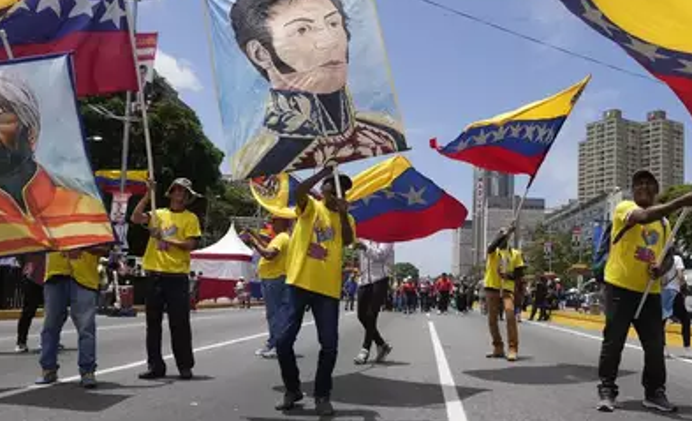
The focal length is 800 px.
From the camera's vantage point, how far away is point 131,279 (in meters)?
31.9

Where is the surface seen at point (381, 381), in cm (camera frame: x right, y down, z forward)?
(38, 180, 849)

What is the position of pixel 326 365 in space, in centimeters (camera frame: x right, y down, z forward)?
(-14, 120, 625)

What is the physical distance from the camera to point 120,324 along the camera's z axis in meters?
20.1

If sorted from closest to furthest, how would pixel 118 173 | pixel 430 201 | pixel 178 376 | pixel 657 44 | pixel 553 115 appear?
pixel 657 44 < pixel 178 376 < pixel 553 115 < pixel 430 201 < pixel 118 173

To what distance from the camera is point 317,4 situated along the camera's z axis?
25.0 ft

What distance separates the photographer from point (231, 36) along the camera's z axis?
7.70m

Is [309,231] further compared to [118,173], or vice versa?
[118,173]

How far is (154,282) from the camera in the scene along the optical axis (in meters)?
8.13

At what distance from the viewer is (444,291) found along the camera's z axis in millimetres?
46775

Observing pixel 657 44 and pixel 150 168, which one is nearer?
pixel 657 44

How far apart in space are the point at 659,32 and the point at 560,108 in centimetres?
491

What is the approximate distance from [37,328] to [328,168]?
1269cm

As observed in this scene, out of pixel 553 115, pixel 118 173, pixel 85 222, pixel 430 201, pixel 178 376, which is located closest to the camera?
pixel 85 222

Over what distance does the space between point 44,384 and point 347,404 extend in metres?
2.85

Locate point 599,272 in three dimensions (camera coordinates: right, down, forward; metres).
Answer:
(2.39, 0.58, 7.40)

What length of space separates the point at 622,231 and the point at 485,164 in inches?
204

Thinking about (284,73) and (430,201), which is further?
(430,201)

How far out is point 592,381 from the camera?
28.6ft

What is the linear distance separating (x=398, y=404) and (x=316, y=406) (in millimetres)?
889

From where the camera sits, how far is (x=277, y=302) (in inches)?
394

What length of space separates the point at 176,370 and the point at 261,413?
10.8 ft

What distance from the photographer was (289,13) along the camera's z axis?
759 centimetres
